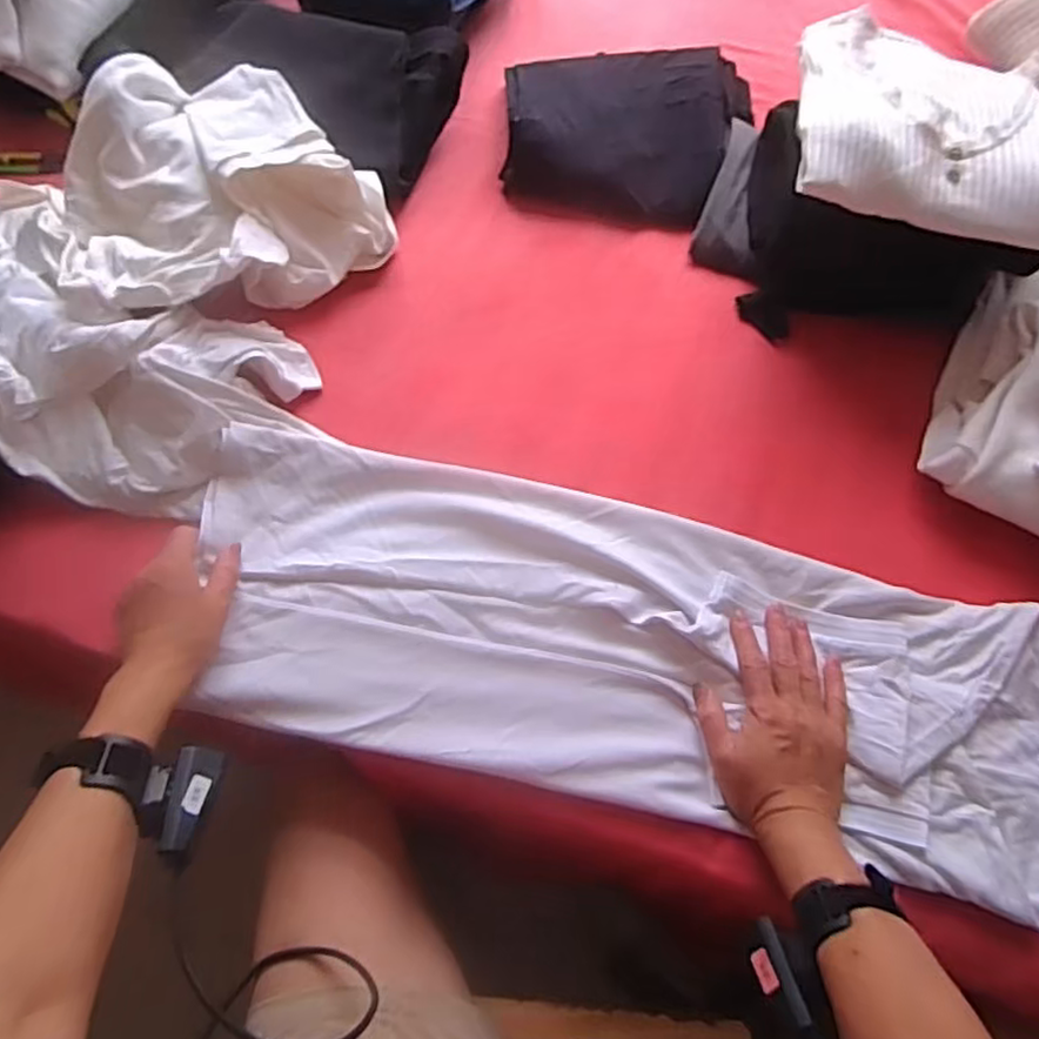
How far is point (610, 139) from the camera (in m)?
0.77
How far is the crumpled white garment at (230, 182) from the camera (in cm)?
68.8
